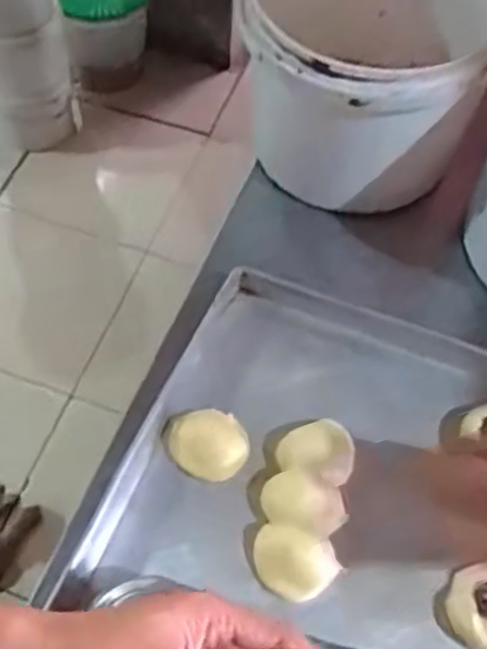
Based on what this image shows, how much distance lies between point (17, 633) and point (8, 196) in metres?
1.680

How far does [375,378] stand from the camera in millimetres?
645

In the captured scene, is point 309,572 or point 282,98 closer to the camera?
point 309,572

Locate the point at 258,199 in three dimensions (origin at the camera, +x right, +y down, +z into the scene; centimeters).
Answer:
(1.4, -12.2, 74.4)

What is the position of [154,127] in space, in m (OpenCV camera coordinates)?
(-0.249, -0.550, 2.116)

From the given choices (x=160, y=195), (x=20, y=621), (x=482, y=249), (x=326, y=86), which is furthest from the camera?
(x=160, y=195)

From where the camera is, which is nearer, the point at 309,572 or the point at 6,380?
the point at 309,572

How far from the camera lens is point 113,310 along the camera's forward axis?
5.765 ft

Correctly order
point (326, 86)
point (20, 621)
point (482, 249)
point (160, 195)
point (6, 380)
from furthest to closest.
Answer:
point (160, 195)
point (6, 380)
point (482, 249)
point (326, 86)
point (20, 621)

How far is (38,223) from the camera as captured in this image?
183.4cm

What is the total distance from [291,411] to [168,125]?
1599 millimetres

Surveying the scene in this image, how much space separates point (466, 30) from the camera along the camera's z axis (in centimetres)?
65.2

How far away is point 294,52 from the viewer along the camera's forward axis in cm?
58.8

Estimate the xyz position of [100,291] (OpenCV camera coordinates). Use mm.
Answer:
(-343, -78, 1781)

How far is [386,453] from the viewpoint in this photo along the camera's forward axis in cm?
57.8

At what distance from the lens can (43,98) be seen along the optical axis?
182.4 centimetres

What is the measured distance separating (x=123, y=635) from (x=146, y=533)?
0.226 meters

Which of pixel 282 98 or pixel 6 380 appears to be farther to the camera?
pixel 6 380

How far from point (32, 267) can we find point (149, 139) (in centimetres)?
54.9

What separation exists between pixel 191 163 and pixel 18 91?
453mm

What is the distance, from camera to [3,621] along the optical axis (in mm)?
307

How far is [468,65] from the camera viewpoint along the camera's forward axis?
59.7 cm

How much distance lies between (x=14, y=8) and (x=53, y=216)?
471mm
